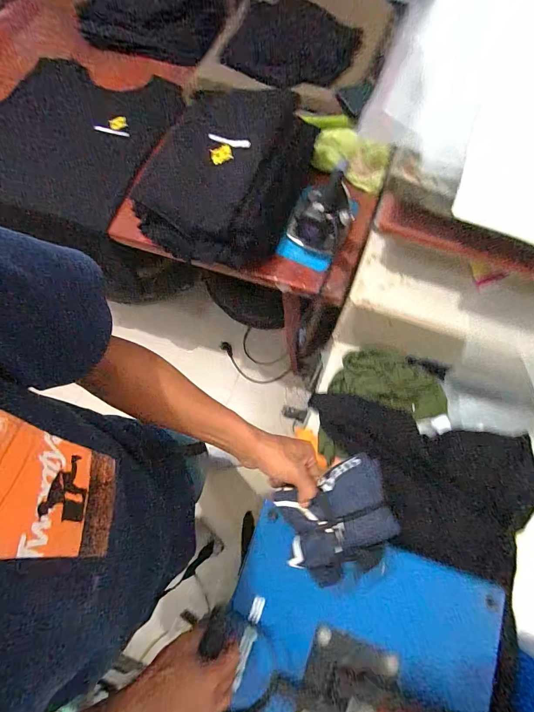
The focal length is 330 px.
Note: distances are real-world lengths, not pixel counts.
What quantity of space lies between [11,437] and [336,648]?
1.786 ft

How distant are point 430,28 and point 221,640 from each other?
0.902 m

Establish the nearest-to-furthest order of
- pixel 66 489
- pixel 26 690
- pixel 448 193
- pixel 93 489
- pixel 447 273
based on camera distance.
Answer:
pixel 66 489 → pixel 93 489 → pixel 26 690 → pixel 448 193 → pixel 447 273

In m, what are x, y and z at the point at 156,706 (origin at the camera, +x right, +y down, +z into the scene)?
(-0.127, 0.402, 0.382)

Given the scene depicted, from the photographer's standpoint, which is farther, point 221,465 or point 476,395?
point 221,465

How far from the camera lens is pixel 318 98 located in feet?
2.579

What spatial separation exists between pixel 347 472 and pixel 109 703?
376mm

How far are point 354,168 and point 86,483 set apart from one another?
87.4cm

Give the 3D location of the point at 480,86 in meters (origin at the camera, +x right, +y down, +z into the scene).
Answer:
(0.350, -0.442, 0.545)

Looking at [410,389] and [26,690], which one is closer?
[26,690]

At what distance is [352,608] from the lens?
515 millimetres

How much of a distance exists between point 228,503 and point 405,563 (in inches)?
33.81

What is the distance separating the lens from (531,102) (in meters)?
0.552

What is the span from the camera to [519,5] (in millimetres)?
516

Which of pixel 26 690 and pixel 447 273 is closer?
pixel 26 690

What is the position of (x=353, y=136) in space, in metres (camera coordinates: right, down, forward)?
(0.207, -0.525, 0.795)

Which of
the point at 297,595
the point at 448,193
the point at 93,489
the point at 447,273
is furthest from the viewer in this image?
the point at 447,273

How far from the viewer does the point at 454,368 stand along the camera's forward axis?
2.365ft

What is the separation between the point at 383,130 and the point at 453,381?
1.684ft

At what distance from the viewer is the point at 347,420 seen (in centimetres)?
74.9

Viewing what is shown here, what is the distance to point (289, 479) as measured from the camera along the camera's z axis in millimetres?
425

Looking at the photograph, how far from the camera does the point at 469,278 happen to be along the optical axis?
2.172 ft

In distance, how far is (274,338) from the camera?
144.5 cm
